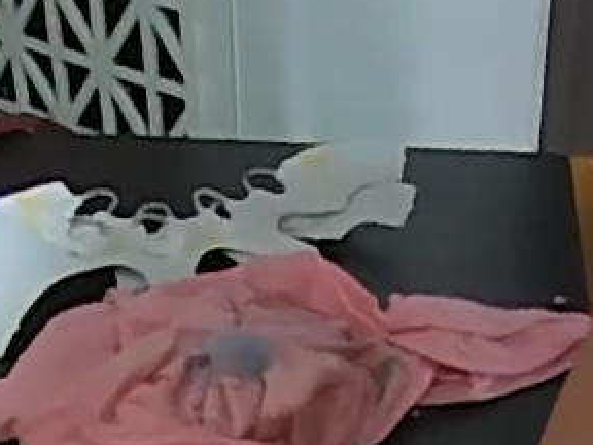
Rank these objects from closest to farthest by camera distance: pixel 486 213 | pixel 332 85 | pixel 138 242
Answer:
1. pixel 138 242
2. pixel 486 213
3. pixel 332 85

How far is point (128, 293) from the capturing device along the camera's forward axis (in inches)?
20.14

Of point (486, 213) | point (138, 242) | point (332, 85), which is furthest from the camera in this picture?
point (332, 85)

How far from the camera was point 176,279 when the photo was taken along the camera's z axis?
0.53m

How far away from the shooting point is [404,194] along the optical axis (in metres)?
0.56

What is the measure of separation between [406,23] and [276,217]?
0.30 meters

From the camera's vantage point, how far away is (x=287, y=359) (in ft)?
1.41

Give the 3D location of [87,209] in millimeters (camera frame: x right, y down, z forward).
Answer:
(-99, -6, 589)

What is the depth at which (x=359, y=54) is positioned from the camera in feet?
2.79

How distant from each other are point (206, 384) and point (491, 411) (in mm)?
119

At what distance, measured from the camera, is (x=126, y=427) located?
396 millimetres

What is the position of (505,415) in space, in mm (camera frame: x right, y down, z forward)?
(79, 73, 471)

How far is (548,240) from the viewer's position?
66.6cm

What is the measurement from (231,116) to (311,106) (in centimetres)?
5.8

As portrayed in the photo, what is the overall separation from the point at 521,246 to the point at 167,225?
0.670 feet

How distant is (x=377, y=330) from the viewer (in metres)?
0.47

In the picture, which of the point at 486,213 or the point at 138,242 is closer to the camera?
the point at 138,242

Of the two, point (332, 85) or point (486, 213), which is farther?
point (332, 85)

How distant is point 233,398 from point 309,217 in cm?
17.9

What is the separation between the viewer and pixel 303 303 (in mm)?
511

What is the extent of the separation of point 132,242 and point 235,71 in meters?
0.32

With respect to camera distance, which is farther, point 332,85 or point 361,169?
point 332,85

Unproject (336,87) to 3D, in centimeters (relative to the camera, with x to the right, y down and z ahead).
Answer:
(2.8, -9.5, 88.1)
